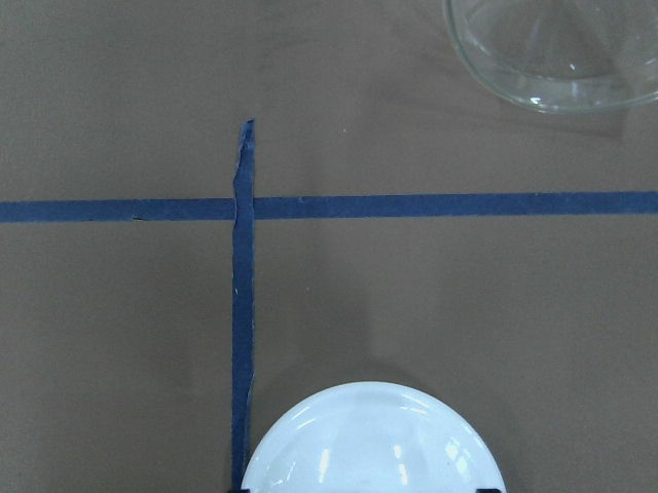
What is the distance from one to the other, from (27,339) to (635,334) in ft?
0.864

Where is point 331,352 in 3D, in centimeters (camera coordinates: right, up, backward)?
(0.1, -4.5, -20.6)

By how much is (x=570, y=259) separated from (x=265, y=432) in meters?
0.149

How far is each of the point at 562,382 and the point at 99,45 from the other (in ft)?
0.829

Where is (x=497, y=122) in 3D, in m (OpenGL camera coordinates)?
(0.073, 0.055, -0.208)

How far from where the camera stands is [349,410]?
198 millimetres

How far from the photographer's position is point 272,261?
8.21 inches

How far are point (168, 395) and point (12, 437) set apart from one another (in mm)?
72

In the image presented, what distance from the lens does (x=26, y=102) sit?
0.713ft

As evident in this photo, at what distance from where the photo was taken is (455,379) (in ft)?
0.666

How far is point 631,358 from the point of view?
0.201 metres

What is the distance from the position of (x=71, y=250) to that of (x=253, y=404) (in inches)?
4.16

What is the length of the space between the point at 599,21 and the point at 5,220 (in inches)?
10.98

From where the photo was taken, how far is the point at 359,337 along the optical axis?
0.205m

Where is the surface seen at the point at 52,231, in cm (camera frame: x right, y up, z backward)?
(-12.4, 0.8, -21.3)

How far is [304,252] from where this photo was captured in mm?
208

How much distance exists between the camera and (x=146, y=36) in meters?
0.217

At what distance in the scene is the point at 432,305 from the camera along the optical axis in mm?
205
